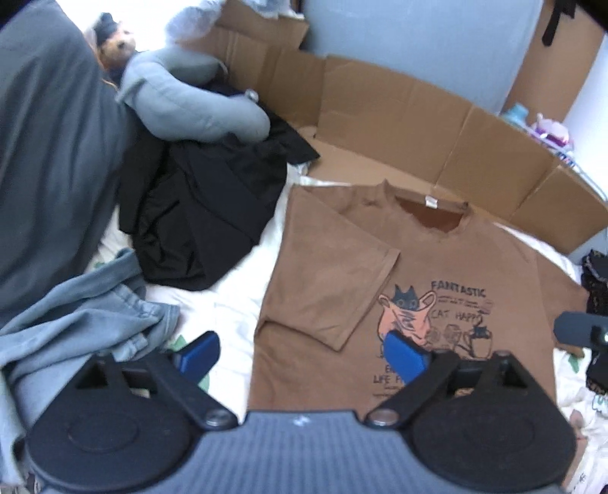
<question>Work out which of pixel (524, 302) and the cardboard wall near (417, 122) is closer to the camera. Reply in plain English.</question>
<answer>Pixel (524, 302) is the nearer one.</answer>
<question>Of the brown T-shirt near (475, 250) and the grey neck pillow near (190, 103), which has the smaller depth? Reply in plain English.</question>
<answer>The grey neck pillow is closest.</answer>
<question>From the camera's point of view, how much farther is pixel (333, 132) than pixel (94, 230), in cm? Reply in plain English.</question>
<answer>23.3 centimeters, approximately.</answer>
